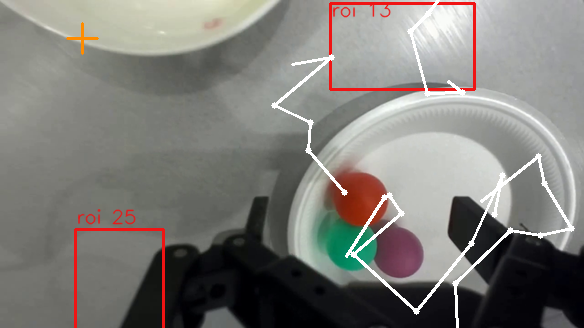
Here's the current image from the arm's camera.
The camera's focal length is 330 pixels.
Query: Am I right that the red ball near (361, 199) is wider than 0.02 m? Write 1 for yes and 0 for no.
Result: 1
